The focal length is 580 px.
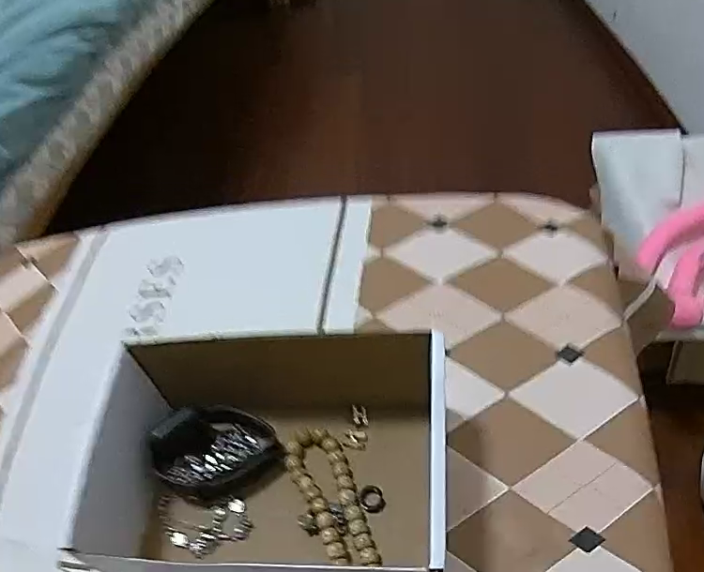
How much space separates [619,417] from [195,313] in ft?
0.969

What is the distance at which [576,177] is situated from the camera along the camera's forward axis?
1187 mm

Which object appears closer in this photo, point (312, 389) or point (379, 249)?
point (312, 389)

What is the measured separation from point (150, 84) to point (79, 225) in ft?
2.374

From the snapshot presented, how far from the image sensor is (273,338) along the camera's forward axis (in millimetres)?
294

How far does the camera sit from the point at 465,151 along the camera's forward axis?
1280mm

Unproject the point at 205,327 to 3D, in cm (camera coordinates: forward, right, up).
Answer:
(40.1, -10.4, -2.6)

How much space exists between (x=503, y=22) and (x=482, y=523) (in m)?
1.915

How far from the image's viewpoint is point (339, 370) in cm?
30.8

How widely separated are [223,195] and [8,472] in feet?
3.262

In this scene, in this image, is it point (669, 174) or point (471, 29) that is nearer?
point (669, 174)

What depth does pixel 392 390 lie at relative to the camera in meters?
0.318

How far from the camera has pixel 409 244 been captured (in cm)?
42.5

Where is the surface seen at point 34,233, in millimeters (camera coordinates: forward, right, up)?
(696, -426, 94)

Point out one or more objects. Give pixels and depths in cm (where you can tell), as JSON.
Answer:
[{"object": "checkered cloth", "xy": [515, 451], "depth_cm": 30.1}, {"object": "wooden bead string", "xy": [331, 497]}, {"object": "silver chain", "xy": [206, 525]}, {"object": "black studded bracelet", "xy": [214, 451]}]

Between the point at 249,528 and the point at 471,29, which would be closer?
the point at 249,528

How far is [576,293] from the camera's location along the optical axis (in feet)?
1.223

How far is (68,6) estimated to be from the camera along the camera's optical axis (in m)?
0.780
